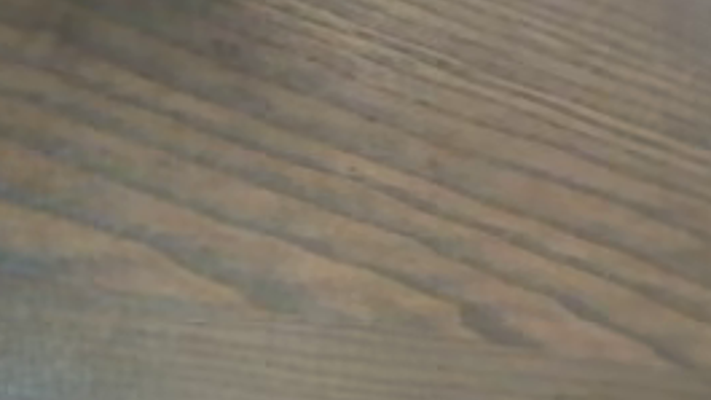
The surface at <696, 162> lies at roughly 14 in from the camera.
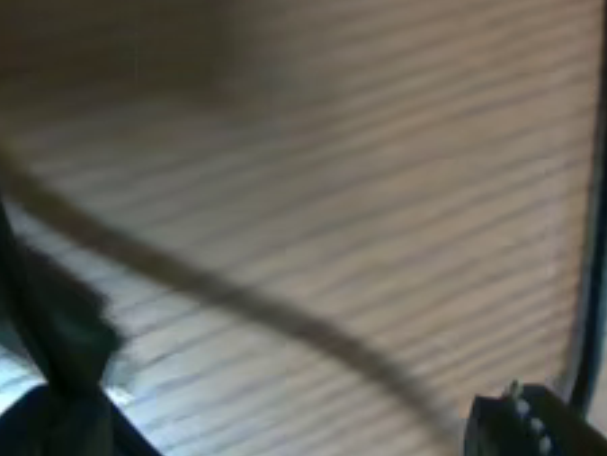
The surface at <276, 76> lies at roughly 5 in from the camera.
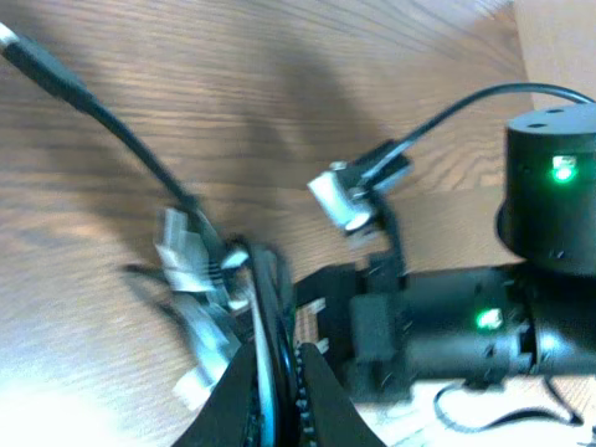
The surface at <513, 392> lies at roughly 23 in from the camera.
